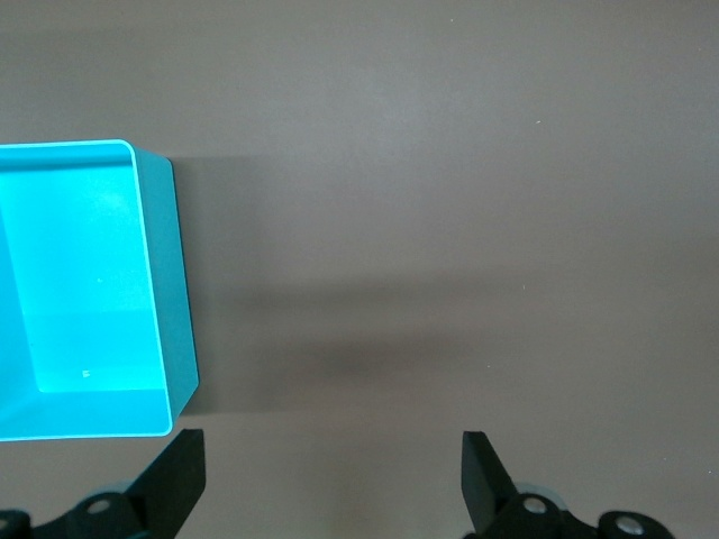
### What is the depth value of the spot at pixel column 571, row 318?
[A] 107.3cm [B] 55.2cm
[B]

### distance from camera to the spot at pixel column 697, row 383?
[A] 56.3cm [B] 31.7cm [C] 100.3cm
[A]

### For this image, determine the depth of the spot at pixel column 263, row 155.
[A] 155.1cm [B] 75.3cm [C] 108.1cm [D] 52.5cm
[D]

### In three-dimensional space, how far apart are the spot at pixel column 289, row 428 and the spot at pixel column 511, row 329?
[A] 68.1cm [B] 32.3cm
[B]

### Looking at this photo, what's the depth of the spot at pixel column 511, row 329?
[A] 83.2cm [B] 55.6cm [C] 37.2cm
[B]

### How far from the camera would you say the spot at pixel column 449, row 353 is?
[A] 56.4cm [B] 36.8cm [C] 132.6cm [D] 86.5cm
[A]

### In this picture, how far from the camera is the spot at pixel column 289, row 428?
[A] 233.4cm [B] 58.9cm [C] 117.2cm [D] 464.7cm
[B]

